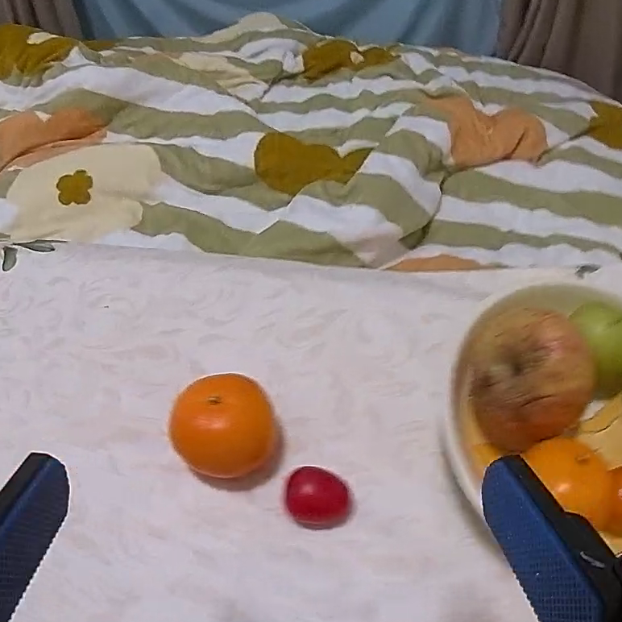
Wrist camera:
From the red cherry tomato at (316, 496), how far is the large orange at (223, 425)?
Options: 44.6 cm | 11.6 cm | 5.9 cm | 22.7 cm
5.9 cm
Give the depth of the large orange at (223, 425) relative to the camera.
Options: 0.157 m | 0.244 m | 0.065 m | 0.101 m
0.244 m
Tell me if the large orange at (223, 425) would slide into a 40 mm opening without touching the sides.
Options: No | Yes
No
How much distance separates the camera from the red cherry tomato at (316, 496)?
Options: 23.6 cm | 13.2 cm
23.6 cm
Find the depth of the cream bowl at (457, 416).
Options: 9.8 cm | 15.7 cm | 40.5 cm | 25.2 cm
25.2 cm
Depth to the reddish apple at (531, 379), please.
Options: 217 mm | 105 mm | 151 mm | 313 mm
217 mm
